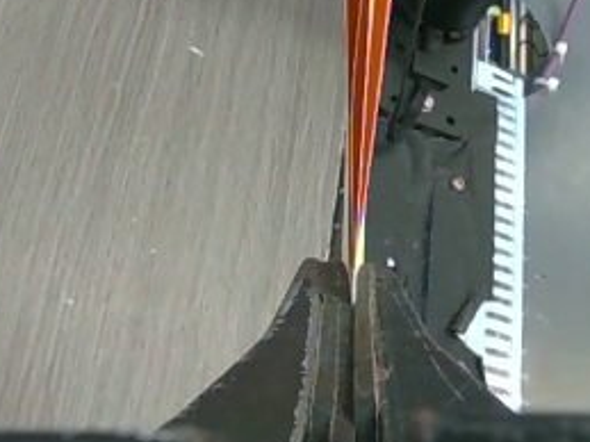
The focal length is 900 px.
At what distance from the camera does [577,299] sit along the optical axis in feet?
1.818

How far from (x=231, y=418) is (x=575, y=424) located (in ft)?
0.175

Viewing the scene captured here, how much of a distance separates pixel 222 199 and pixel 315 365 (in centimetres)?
38.5

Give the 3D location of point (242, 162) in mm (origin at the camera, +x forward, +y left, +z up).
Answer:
(494, 28, 32)

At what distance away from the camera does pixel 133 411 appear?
1.384ft

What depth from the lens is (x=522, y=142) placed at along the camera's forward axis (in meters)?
0.585

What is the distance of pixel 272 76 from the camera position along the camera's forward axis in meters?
0.522

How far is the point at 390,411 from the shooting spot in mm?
84

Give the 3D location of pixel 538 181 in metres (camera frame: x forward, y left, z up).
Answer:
(0.578, -0.161, 0.026)

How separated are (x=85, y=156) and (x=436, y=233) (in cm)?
20.5

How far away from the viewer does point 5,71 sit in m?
0.456

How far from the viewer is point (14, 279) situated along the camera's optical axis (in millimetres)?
422

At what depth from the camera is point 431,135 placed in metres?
0.549

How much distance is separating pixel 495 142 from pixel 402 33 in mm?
93

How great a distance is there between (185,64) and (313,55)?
82 mm

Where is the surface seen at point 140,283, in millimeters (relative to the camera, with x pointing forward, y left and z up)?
(445, 75, -30)

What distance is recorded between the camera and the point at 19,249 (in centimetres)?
42.8
